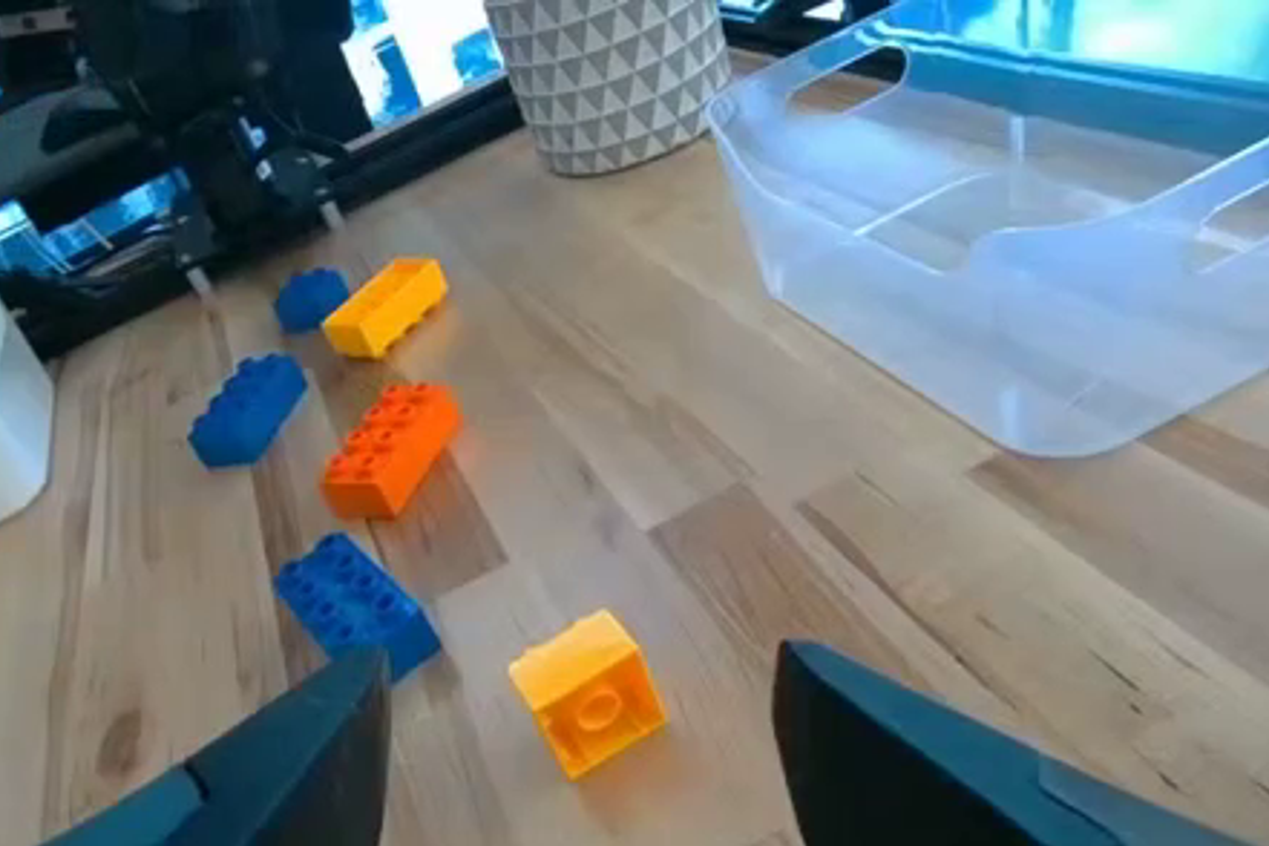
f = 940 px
Question: The tiny yellow block near column 407, row 289 — depth? Reply in plain English.
Answer: Measured from the camera, the tiny yellow block near column 407, row 289 is 0.500 metres away.

Question: Does the red-orange block near column 392, row 447 fit in 0.08 metres of space side to side? (Y/N)
Answer: Y

Question: Before the grasp: does the small orange block near column 579, row 674 fit within a 0.07 metres grip aperture? (Y/N)
Answer: Y

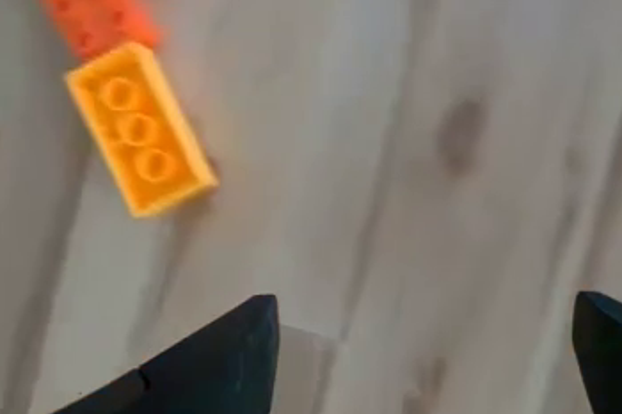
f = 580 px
Question: The yellow-orange block near column 119, row 86 — depth? Reply in plain English.
Answer: Measured from the camera, the yellow-orange block near column 119, row 86 is 0.238 metres away.

Question: Does the yellow-orange block near column 119, row 86 fit in 0.02 metres of space side to side? (Y/N)
Answer: N

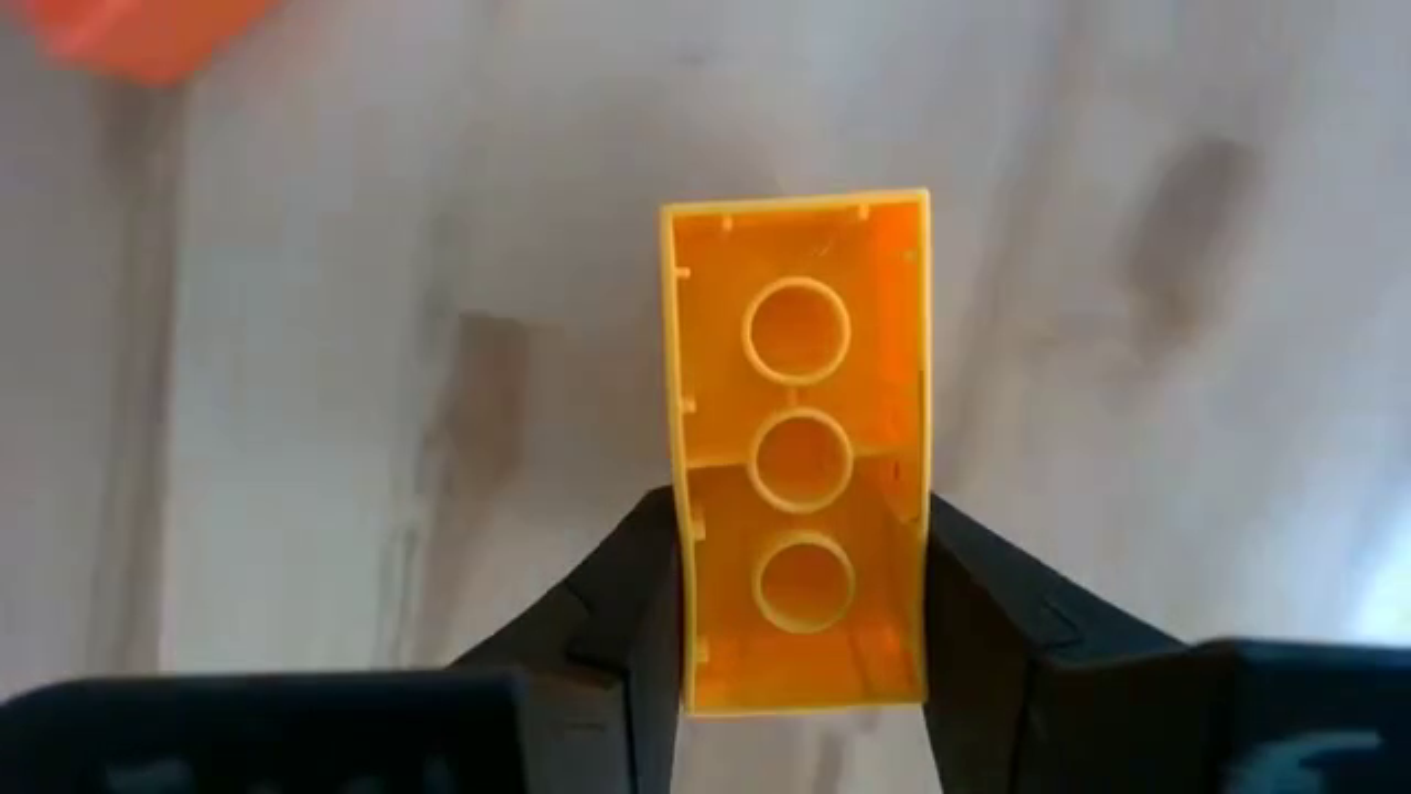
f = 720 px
Question: The orange block near column 796, row 274 — depth? Reply in plain English.
Answer: Measured from the camera, the orange block near column 796, row 274 is 0.088 metres away.

Question: Does the orange block near column 796, row 274 fit in 0.01 metres of space side to side? (Y/N)
Answer: N

